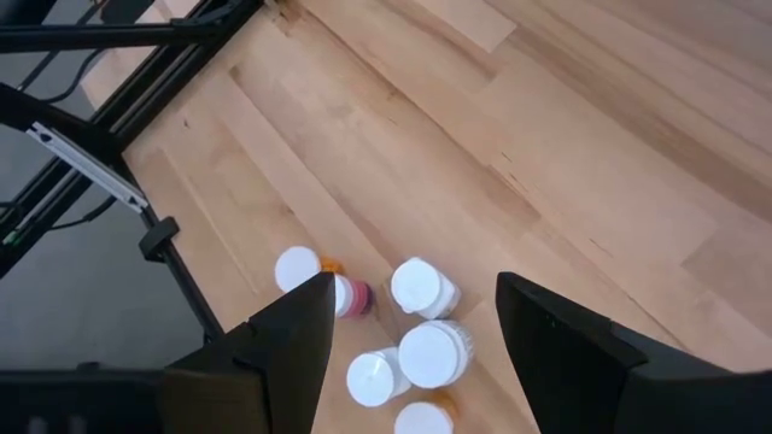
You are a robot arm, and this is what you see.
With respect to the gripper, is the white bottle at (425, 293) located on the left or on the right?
Right

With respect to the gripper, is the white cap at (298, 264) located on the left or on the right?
Left

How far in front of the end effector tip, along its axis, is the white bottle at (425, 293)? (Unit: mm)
Roughly 168 mm

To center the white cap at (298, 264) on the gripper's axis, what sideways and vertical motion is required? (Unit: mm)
Left 89 mm, down 110 mm

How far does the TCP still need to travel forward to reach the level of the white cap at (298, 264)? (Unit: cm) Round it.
Roughly 23 cm

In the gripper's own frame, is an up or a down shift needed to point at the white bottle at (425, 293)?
Down

